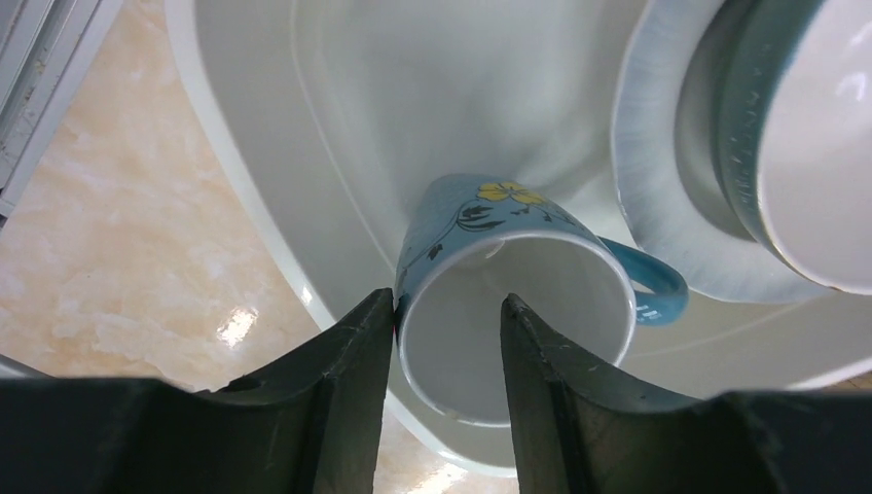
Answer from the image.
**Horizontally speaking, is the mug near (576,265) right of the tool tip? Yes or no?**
yes

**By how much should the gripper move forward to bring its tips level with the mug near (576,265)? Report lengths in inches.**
0.8

